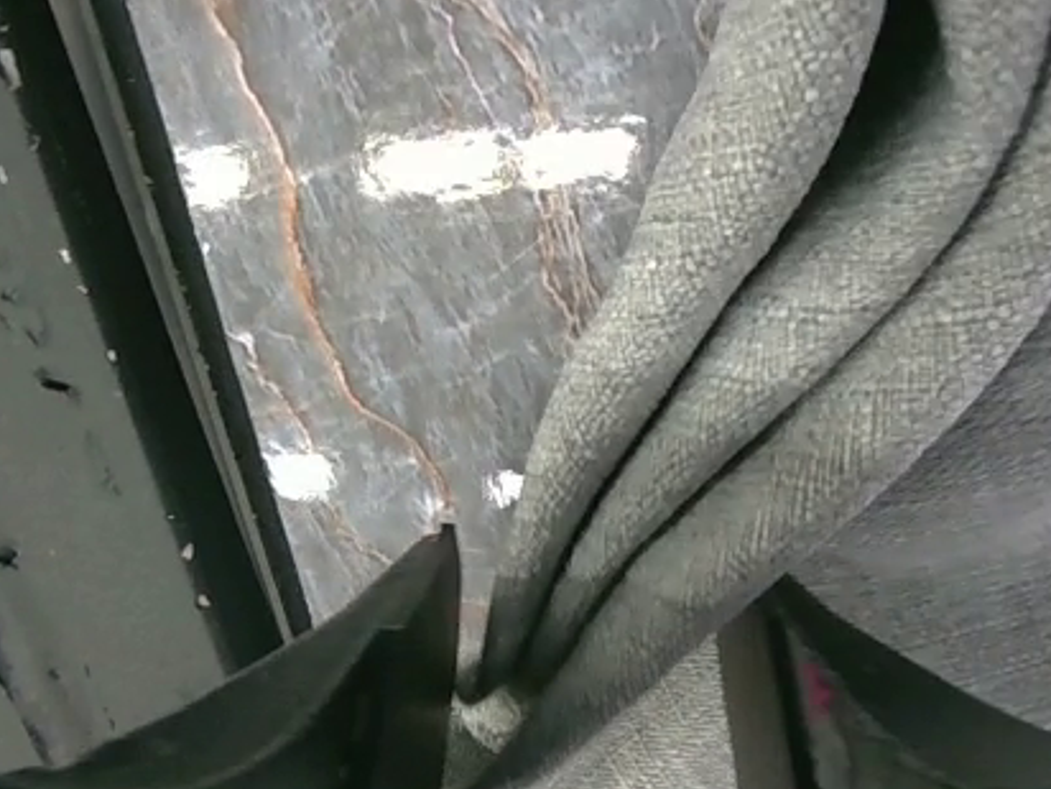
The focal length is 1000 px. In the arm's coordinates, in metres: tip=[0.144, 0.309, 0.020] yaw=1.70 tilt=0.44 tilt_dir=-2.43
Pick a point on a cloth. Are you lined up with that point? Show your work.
Cloth: pixel (1003, 328)
Going straight down, the gripper lands at: (587, 560)
Gap right in the image: about 0.049 m
Gap up in the image: about 0.047 m
Image right, in the arm's axes = (cos(yaw), sin(yaw)) = (cos(1.70), sin(1.70)) = (-0.129, 0.992)
Image up, in the arm's axes = (-sin(yaw), cos(yaw)) = (-0.992, -0.129)
Move = gap right * image right + gap up * image up = 0.049 * (-0.129, 0.992) + 0.047 * (-0.992, -0.129) = (-0.053, 0.043) m
Target = tip + move = (0.144, 0.309) + (-0.053, 0.043) = (0.091, 0.352) m
Length of the move = sqrt((-0.053)^2 + 0.043^2) = 0.068 m
Lined up (within 0.02 m)? 0.068 >= 0.02, so no
